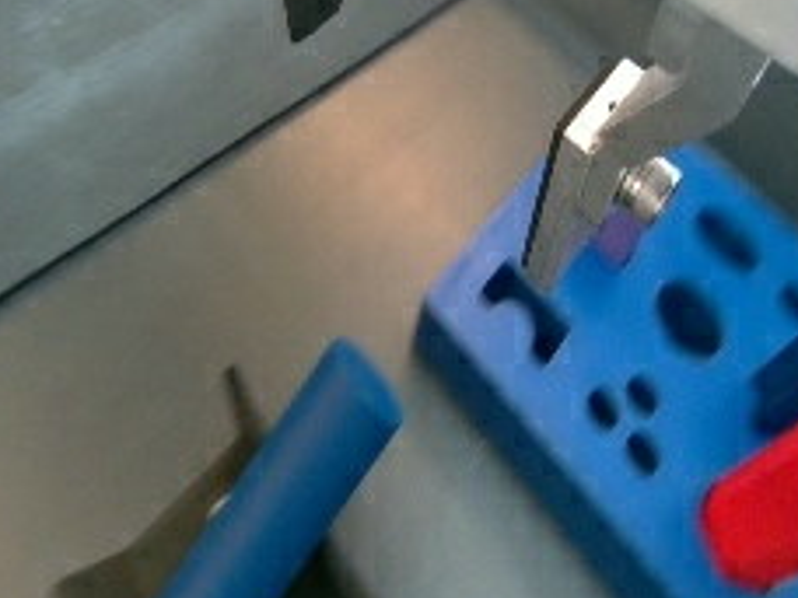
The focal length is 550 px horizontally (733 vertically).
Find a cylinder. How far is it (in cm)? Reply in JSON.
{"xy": [344, 414], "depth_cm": 21.6}
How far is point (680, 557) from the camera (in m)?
0.275
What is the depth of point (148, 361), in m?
0.340
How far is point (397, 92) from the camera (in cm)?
47.0
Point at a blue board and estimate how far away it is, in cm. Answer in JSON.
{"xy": [617, 396], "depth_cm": 31.1}
